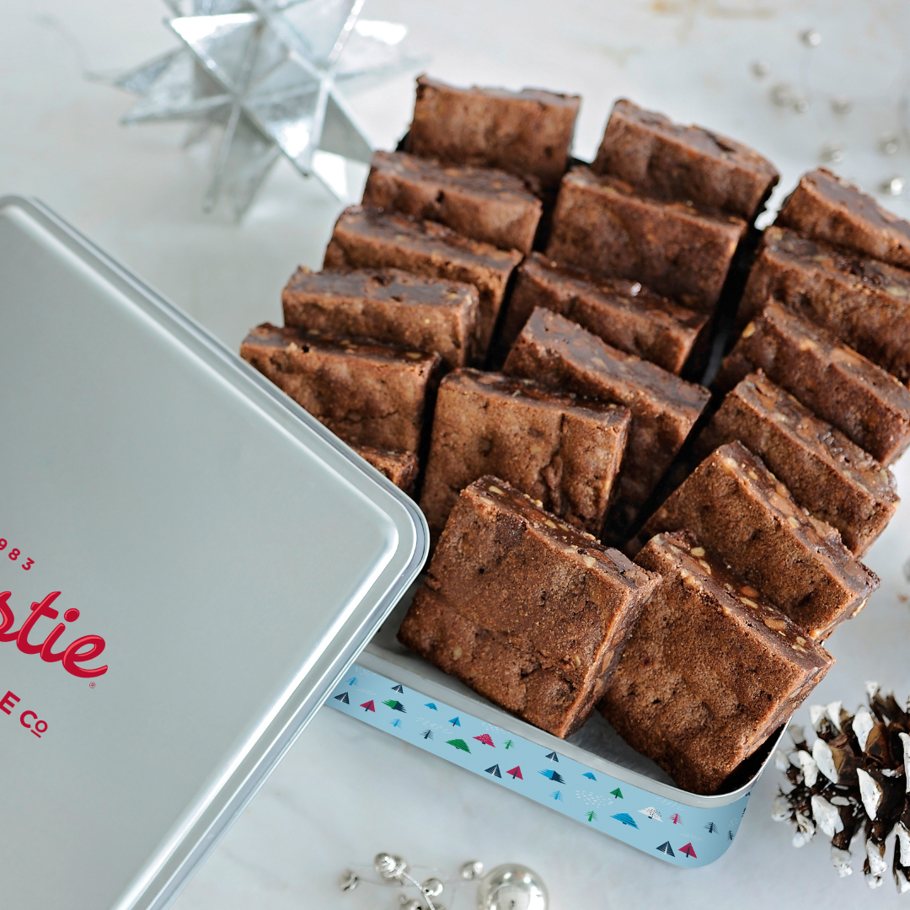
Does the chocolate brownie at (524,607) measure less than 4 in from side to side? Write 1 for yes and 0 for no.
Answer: 1
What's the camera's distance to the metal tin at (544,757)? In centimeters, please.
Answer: 39.9 cm.
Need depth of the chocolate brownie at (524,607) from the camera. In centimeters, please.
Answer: 40.7 cm.
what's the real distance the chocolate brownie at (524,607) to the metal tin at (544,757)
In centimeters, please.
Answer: 4.4 cm.
